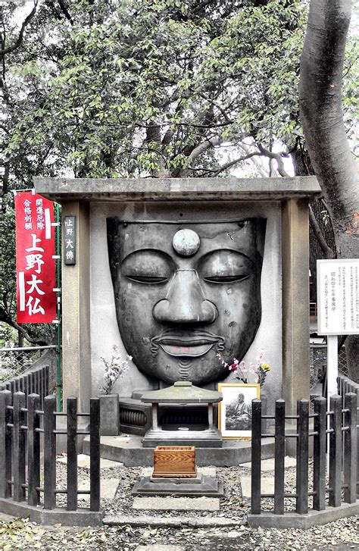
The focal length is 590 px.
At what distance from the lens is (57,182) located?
7.57 meters

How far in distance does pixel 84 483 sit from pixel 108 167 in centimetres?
813

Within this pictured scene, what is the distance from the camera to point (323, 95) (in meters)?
5.60

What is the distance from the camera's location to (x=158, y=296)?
809 centimetres

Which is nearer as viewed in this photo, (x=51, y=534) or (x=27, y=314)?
(x=51, y=534)

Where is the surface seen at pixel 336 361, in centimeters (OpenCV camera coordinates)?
(180, 98, 679)

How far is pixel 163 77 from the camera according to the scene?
11664 millimetres

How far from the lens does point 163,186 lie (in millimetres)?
7625

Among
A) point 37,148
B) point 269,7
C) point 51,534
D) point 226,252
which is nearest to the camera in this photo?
point 51,534

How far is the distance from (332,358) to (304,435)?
1.81 m

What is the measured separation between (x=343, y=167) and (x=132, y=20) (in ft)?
23.7

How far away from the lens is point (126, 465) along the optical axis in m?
7.14

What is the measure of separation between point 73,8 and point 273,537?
39.3 ft

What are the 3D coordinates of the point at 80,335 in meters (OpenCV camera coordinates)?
(-1.32, 0.80, 7.93)

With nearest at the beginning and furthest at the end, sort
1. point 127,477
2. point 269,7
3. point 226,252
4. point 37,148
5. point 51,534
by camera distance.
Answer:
point 51,534
point 127,477
point 226,252
point 269,7
point 37,148

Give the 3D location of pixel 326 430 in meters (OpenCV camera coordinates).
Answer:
(1.32, 1.40, 5.32)

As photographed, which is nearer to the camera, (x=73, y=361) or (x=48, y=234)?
(x=73, y=361)

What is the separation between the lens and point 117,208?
8.28 m

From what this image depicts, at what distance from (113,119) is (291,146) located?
3.55m

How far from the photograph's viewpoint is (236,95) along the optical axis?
11891mm

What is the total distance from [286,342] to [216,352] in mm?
938

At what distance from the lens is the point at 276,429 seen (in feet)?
17.0

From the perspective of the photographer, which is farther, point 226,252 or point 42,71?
point 42,71
